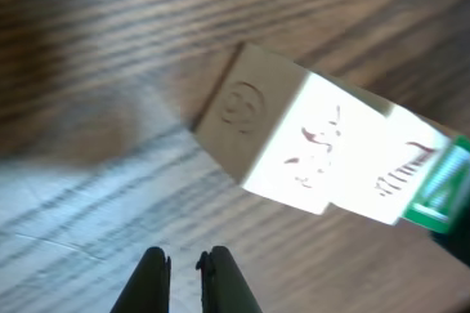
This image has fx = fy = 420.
The span of the block seen at (x=318, y=146) from edge to edge is 34 millimetres.
The range from the camera to the block seen at (x=318, y=146) is 96 millimetres.
